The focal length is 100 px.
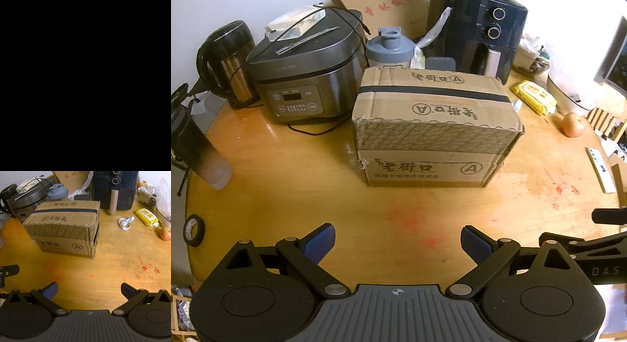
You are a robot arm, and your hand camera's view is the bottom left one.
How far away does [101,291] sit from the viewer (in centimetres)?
31.1

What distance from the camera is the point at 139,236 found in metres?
0.420

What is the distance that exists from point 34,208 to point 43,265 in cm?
27.4

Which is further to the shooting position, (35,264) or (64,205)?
(35,264)

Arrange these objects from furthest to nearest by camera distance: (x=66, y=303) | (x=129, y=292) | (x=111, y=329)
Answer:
(x=66, y=303)
(x=129, y=292)
(x=111, y=329)

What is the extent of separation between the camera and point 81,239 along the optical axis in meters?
0.287

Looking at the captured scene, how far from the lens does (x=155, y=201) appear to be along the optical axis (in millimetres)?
452

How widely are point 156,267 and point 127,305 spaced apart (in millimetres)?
387

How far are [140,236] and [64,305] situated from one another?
1.478 feet

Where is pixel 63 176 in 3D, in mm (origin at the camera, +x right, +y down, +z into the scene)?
(-173, -586, 531)

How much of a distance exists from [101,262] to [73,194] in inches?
16.33

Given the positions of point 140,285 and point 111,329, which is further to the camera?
point 140,285

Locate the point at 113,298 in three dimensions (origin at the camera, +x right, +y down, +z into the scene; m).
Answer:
(0.093, 0.139, 0.296)

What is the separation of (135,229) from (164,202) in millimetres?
243

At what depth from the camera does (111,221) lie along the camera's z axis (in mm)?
474

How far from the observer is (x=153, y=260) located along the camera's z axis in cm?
35.3

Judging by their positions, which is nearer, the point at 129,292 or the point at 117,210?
the point at 129,292

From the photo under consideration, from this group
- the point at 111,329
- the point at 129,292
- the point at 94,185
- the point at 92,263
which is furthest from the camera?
the point at 94,185

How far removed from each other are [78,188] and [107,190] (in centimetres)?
28.1

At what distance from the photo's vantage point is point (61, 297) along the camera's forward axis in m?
0.309

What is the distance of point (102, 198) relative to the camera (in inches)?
18.45

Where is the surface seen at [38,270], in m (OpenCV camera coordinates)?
(-0.185, 0.055, 0.355)

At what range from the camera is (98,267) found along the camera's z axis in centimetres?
35.4
